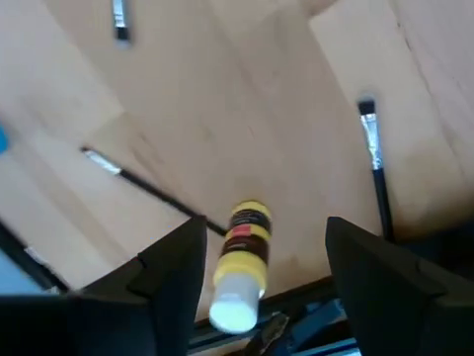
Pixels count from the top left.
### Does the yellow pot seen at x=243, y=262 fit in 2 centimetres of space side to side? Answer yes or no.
no

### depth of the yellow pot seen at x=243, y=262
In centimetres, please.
19.8 centimetres

